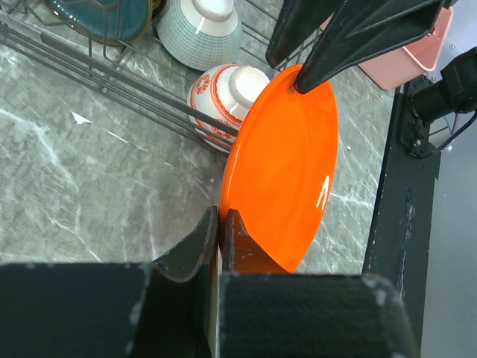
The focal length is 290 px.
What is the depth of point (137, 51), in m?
0.360
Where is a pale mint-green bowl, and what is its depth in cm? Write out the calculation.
Position in the image: (201, 30)
Edges: (158, 35), (241, 35)
Span in the image = 241 - 158 = 83 px
True span ≈ 10.2 cm
Depth = focal length * true span / span in the image = 290 * 10.2 / 83 = 35.6 cm
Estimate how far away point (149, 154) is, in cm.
33.6
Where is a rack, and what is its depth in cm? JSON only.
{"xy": [112, 71], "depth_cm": 34.2}
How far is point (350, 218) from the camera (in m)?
0.434
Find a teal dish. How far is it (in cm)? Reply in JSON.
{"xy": [104, 15], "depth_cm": 30.1}
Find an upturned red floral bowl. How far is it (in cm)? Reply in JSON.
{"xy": [223, 97], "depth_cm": 31.2}
